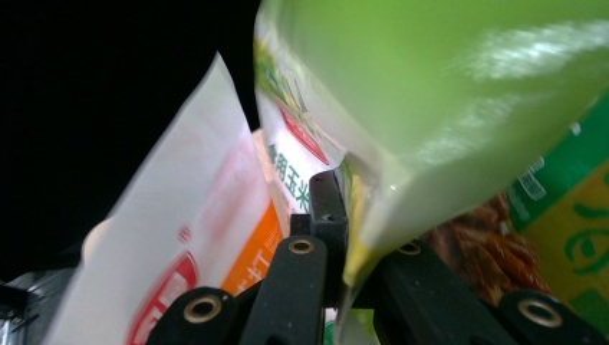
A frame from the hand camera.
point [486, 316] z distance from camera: 51 mm.
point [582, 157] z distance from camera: 114 mm.
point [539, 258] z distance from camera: 128 mm.
